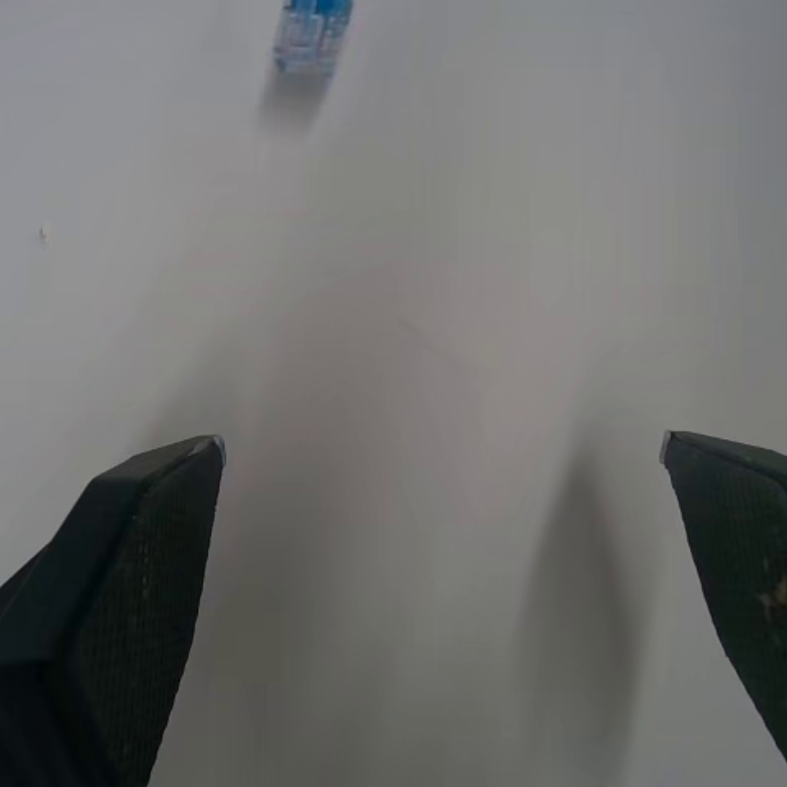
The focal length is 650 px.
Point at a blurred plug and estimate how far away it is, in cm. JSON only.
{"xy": [312, 35], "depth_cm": 14.9}
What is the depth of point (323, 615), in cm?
10.9
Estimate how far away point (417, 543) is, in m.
0.117
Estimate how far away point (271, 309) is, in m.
0.130
